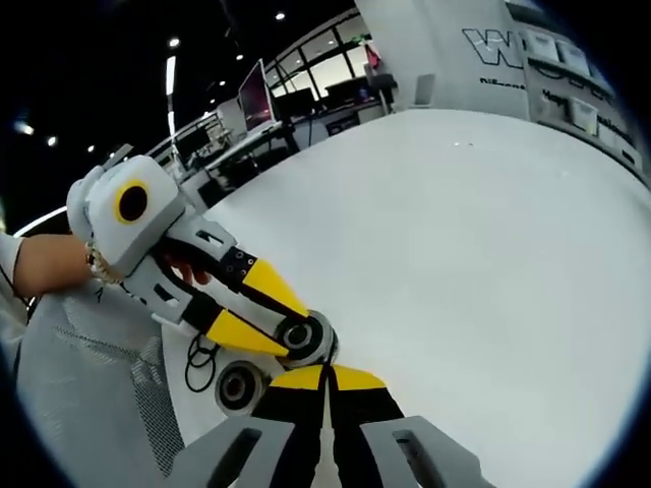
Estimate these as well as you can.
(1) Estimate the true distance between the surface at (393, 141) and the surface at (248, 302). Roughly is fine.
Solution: A string stretched from the surface at (393, 141) to the surface at (248, 302) would measure 46cm.
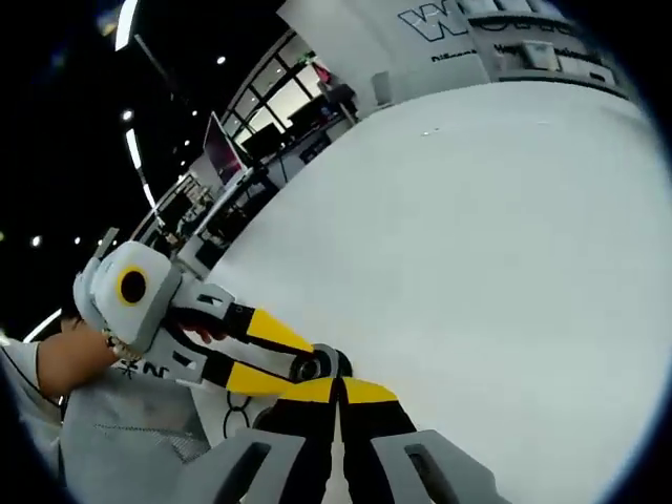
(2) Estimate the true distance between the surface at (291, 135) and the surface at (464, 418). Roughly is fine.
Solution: A string stretched from the surface at (291, 135) to the surface at (464, 418) would measure 280cm.
